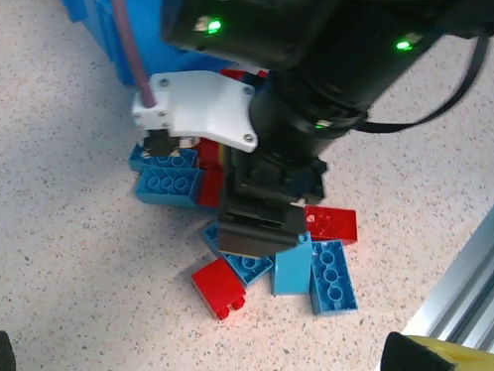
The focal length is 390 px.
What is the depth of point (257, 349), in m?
0.33
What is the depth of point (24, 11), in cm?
52.3
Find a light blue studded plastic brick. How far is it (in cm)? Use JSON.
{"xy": [185, 160], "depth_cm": 39.6}
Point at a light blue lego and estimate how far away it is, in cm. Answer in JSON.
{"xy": [168, 186], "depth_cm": 36.7}
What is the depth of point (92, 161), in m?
0.42
